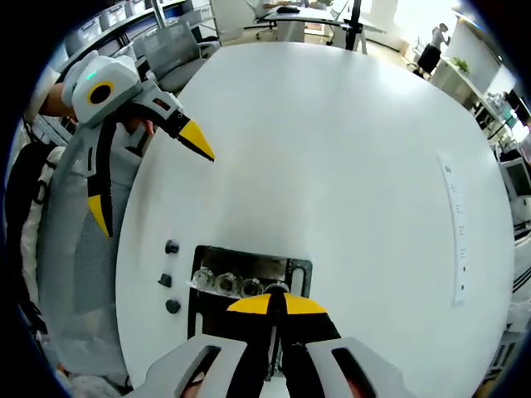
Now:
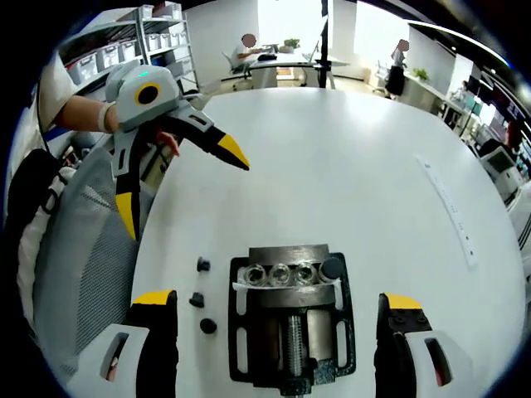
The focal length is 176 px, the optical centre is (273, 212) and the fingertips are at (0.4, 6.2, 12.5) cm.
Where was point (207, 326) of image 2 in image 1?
[171, 307]
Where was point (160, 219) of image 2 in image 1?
[141, 194]
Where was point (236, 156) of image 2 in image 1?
[199, 147]
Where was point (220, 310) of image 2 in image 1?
[184, 293]
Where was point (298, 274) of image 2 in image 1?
[242, 287]
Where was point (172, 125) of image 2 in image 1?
[137, 111]
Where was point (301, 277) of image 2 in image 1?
[246, 291]
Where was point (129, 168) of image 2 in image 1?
[97, 169]
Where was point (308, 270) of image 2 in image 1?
[255, 286]
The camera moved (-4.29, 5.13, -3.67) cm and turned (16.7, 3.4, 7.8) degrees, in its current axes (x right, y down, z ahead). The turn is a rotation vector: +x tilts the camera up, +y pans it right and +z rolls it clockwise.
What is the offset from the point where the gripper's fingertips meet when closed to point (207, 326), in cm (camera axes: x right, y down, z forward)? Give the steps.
Same point in image 1: (171, 307)
Lens distortion: too large to triangulate
Estimated depth ≈ 15.3 cm
Right of the camera ≈ -7.2 cm
Down from the camera ≈ 12.5 cm
Offset = (right, down, depth) − fingertips = (-7.2, 12.5, 15.3) − (0.4, 6.2, 12.5) = (-7.6, 6.3, 2.8) cm
Would the fingertips close on that exact spot? no
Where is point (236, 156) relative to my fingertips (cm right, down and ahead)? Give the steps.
Same point in image 1: (199, 147)
Lens distortion: too large to triangulate
Estimated depth ≈ 19.3 cm
Right of the camera ≈ -4.2 cm
Down from the camera ≈ -6.4 cm
Offset = (right, down, depth) − fingertips = (-4.2, -6.4, 19.3) − (0.4, 6.2, 12.5) = (-4.6, -12.6, 6.8) cm
Would the fingertips close on that exact spot? no
